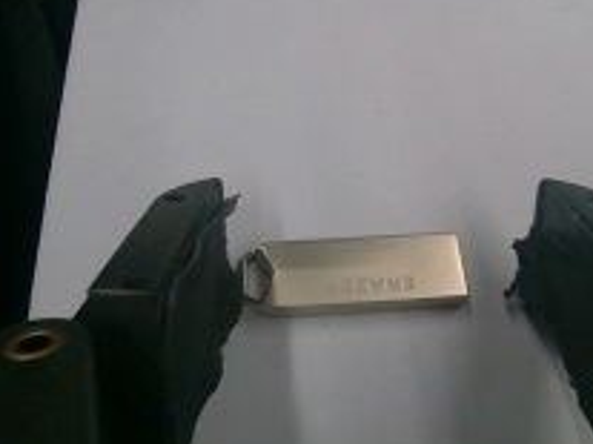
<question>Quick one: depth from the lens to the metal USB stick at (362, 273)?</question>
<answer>The camera is 108 mm from the metal USB stick at (362, 273).</answer>
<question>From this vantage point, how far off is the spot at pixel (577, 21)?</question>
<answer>The depth is 136 mm.</answer>
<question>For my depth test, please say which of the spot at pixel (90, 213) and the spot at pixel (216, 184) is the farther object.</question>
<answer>I'd go with the spot at pixel (90, 213).</answer>
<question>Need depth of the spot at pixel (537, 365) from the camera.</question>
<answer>The camera is 101 mm from the spot at pixel (537, 365).</answer>
